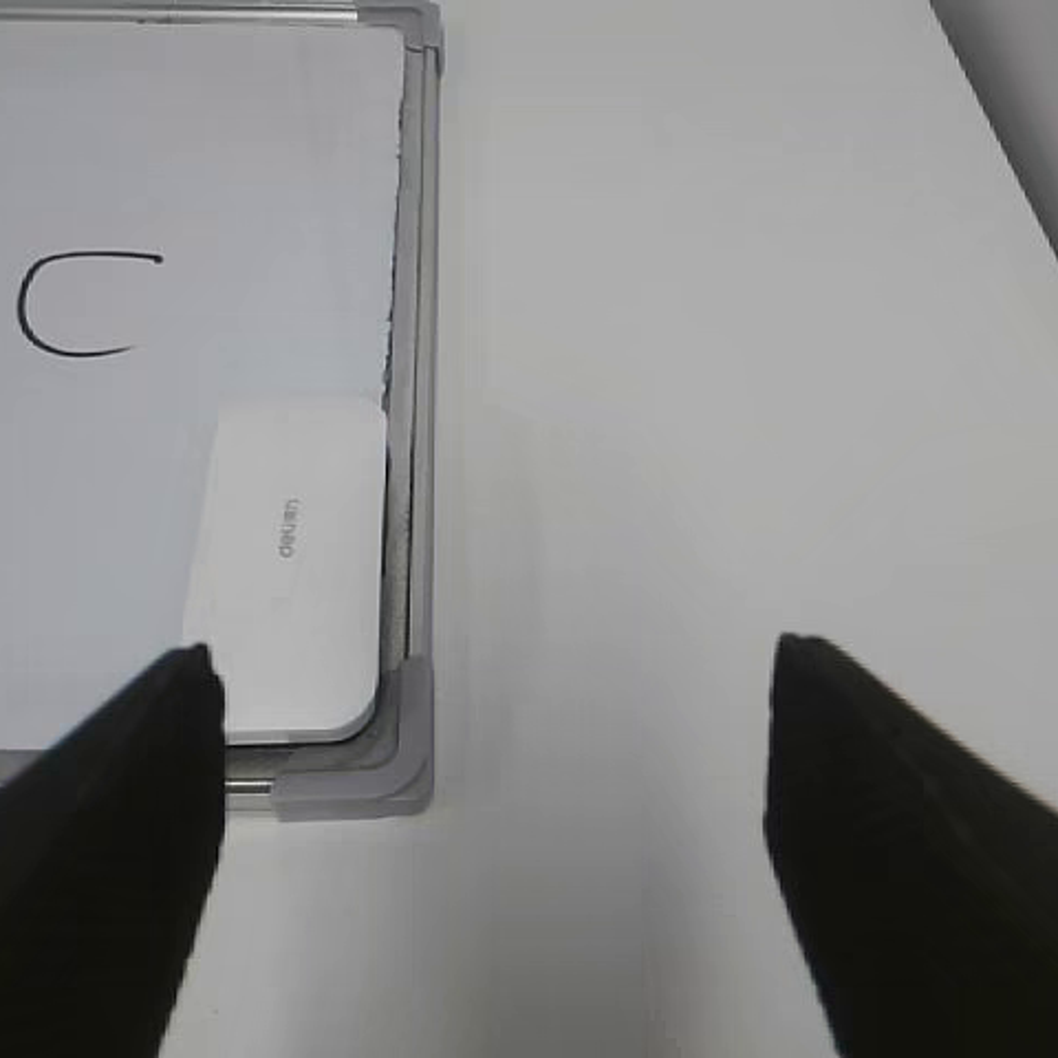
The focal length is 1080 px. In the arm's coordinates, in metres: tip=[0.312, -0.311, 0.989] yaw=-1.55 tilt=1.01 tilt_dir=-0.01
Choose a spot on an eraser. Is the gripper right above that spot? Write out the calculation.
Eraser: pixel (292, 563)
Where the gripper would land: (442, 1015)
Error right in the image ≈ -0.051 m
Error up in the image ≈ 0.129 m
Image right, in the arm's axes = (cos(yaw), sin(yaw)) = (cos(-1.55), sin(-1.55)) = (0.021, -1.000)
Image up, in the arm's axes = (-sin(yaw), cos(yaw)) = (1.000, 0.021)
Move = error right * image right + error up * image up = -0.051 * (0.021, -1.000) + 0.129 * (1.000, 0.021) = (0.128, 0.054) m
Target = tip + move = (0.312, -0.311) + (0.128, 0.054) = (0.440, -0.257) m
Distance to move = sqrt(0.128^2 + 0.054^2) = 0.139 m
Lined up (within 0.02 m)? 0.139 >= 0.02, so no
